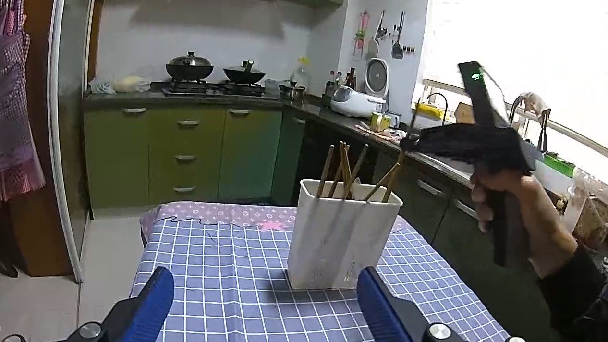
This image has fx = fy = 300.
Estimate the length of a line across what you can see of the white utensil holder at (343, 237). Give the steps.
Physical size ≈ 16.8 cm
Edge pixels: (333, 290), (353, 183)
Size in the image = √((353 - 333)² + (290 - 183)²) = 109 px
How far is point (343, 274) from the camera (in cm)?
43.1
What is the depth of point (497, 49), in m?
1.050
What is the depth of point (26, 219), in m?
1.033
